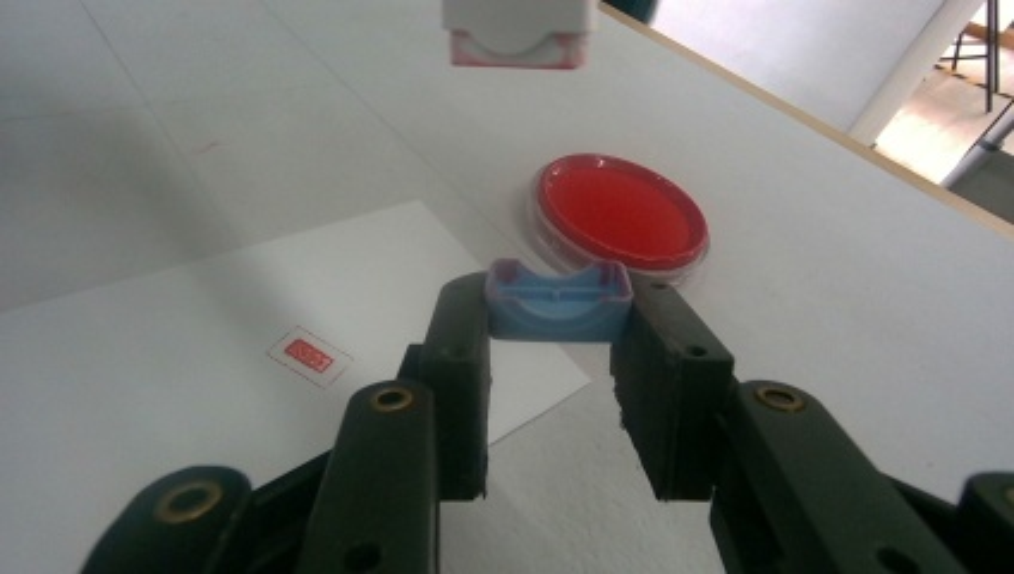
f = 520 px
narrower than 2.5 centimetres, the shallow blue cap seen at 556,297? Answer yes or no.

yes

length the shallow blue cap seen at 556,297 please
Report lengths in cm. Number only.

2.2

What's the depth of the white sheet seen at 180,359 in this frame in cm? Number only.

14.3

